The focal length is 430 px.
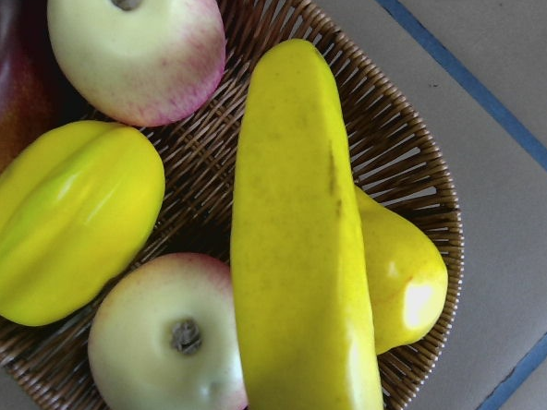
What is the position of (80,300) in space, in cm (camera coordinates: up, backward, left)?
(-4.3, -19.1, 8.6)

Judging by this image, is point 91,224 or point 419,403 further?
point 419,403

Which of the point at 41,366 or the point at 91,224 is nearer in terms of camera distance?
the point at 91,224

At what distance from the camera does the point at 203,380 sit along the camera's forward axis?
169mm

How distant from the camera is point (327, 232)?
119mm

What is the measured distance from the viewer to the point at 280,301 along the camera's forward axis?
0.117 metres

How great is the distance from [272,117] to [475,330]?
0.196m

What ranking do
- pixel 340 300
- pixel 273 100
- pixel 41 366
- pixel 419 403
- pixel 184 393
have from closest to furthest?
pixel 340 300, pixel 273 100, pixel 184 393, pixel 41 366, pixel 419 403

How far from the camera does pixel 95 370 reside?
0.177 m

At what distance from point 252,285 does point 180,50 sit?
0.114 meters

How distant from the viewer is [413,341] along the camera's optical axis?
0.589 feet

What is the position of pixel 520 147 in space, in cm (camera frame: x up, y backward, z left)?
(3.5, -25.8, -15.1)

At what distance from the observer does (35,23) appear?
0.641 ft

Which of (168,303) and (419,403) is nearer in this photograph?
(168,303)

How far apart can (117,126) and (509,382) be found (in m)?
0.262

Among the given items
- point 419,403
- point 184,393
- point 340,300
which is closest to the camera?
point 340,300

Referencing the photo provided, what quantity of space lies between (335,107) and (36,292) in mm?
143

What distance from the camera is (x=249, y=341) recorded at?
0.120m

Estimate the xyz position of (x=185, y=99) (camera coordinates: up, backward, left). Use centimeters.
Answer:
(4.9, -20.0, 4.1)

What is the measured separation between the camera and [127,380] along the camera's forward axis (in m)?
0.169

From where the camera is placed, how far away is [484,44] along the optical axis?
0.260 m

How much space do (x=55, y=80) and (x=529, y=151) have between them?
0.268 meters

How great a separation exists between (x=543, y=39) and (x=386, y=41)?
0.099 m
